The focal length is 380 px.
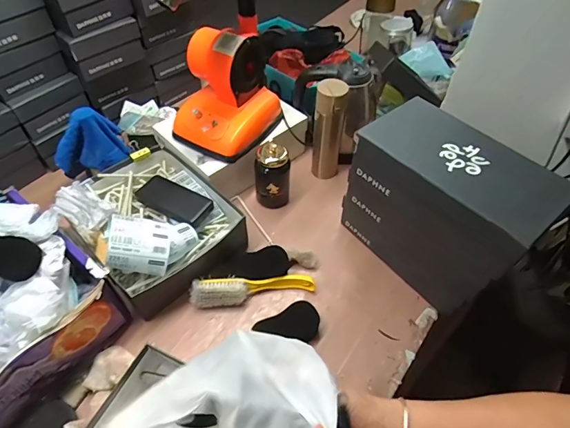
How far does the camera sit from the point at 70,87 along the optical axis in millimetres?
912

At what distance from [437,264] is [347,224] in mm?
247

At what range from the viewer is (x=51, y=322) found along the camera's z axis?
559mm

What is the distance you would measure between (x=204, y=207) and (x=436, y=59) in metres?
0.789

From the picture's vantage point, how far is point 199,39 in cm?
76.6

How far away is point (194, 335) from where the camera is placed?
728 mm

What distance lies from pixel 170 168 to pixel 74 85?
0.995ft

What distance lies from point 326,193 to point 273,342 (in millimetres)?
613

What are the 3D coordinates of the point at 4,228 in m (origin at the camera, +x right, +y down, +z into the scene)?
(-0.443, 0.023, 0.608)

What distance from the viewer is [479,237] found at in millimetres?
536

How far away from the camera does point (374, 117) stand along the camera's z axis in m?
0.948

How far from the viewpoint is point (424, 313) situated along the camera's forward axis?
2.376 feet

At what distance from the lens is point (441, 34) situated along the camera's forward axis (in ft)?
3.707

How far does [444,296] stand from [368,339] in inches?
6.01

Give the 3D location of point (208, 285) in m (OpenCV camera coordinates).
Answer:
(-0.144, 0.133, 0.719)

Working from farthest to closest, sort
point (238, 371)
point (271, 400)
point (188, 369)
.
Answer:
point (188, 369) > point (238, 371) > point (271, 400)

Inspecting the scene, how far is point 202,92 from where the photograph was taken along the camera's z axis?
0.846 metres

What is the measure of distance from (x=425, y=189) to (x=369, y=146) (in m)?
0.111

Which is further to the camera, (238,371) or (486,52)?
(486,52)

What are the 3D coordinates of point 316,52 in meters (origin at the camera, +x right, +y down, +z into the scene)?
(0.088, -0.453, 1.083)

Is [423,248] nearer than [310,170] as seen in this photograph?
Yes

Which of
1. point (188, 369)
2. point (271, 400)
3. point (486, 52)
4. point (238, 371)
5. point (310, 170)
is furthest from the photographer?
point (310, 170)

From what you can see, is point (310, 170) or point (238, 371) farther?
point (310, 170)
